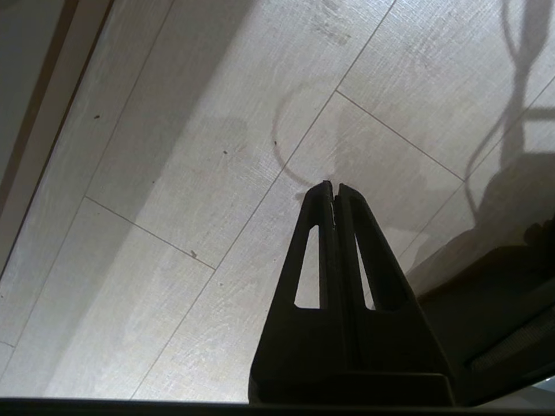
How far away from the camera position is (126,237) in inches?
20.54

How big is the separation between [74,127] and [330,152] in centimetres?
31.2

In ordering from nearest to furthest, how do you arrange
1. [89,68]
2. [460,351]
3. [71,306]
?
[460,351] → [89,68] → [71,306]

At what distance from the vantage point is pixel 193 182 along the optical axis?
1.586 feet

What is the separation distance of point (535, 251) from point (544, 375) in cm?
27.2

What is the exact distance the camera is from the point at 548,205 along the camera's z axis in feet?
1.50

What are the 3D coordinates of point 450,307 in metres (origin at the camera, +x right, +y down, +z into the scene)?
(0.220, 0.126, 0.461)

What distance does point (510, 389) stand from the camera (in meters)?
0.27

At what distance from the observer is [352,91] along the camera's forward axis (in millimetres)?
426

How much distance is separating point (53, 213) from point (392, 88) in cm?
46.2

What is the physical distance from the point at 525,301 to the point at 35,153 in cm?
53.9

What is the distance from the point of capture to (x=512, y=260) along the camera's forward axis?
48.4cm

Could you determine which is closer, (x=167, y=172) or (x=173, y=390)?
(x=167, y=172)

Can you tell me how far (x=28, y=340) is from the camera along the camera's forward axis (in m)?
0.60

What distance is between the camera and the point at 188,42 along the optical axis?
420 mm

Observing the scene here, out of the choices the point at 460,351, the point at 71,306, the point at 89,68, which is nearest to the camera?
the point at 460,351

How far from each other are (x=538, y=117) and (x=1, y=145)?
59.5 centimetres

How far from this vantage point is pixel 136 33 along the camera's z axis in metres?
0.42

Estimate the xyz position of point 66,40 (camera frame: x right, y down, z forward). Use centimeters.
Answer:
(-20.5, -16.3, 37.9)

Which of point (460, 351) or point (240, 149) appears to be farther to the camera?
point (240, 149)

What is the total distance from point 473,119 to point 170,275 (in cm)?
44.4

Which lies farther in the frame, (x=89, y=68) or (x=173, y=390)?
(x=173, y=390)

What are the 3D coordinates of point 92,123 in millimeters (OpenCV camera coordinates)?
(-221, -101, 464)
